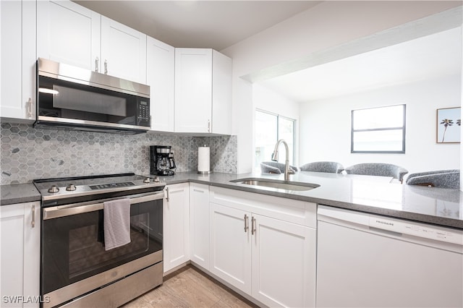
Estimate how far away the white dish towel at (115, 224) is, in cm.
141.3
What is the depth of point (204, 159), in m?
2.443
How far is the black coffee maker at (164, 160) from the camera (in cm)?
221.5
